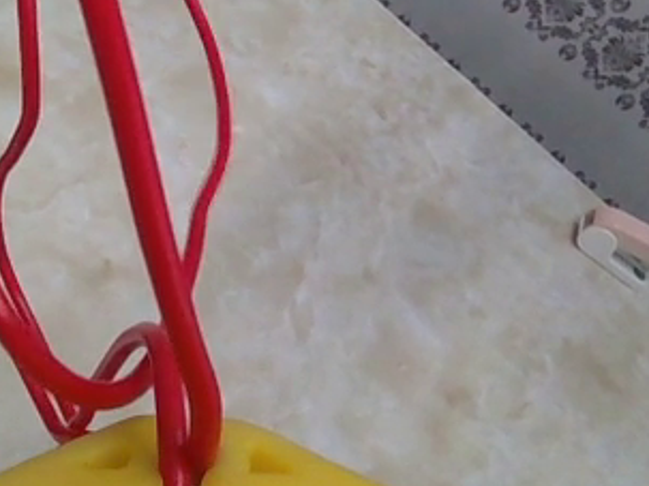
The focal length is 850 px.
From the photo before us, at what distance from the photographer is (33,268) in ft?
1.31

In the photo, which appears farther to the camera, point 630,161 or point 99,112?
point 630,161

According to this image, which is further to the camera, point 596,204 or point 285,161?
point 596,204

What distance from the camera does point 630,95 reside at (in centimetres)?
71.6

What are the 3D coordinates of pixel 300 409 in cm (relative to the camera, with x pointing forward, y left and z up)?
(44.6, 1.4, -8.5)

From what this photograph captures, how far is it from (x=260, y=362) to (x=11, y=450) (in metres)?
0.14

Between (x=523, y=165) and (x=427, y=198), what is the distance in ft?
0.40

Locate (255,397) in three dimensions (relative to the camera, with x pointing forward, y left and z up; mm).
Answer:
(434, 36, -77)

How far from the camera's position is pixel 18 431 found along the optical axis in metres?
0.36

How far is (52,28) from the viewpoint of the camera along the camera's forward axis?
0.49m

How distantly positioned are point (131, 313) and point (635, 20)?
47.4 centimetres

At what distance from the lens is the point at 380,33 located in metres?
0.67

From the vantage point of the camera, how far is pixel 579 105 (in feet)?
2.42

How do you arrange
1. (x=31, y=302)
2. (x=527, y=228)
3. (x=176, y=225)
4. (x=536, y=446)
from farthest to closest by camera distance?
(x=527, y=228)
(x=536, y=446)
(x=176, y=225)
(x=31, y=302)

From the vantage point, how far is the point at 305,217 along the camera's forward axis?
520mm

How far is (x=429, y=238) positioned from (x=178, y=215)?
0.595 feet

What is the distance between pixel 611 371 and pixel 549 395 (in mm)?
68

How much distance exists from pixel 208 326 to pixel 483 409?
173 mm

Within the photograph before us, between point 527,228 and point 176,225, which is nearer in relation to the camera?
point 176,225

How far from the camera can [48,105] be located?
1.499 feet

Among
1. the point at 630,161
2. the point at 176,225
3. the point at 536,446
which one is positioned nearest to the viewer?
the point at 176,225

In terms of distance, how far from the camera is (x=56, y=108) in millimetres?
459

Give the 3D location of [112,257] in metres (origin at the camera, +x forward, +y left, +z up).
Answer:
(0.429, 0.110, -0.008)
